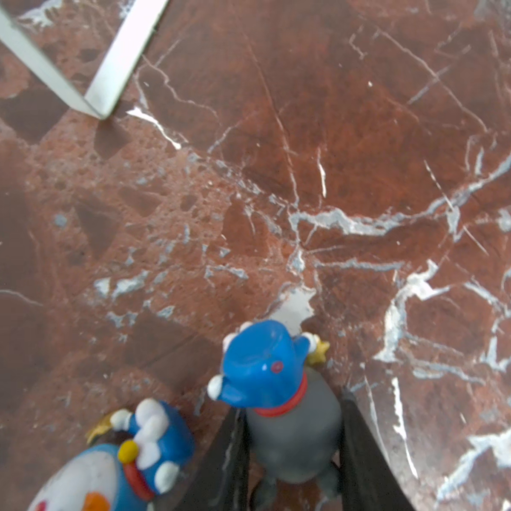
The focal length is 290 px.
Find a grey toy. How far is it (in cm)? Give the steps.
Location: (264, 382)
Edges: (258, 322), (291, 483)
Size in pixels = √((291 - 258)² + (483 - 322)²) = 164 px
Real size ≈ 4.6 cm
Depth = focal length · real size / size in pixels = 290 · 4.6 / 164 = 8.1 cm
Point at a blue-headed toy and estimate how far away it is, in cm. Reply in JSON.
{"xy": [113, 477], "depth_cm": 8.1}
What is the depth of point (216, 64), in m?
0.13
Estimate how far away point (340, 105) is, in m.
0.13
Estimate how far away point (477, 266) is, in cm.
11.6
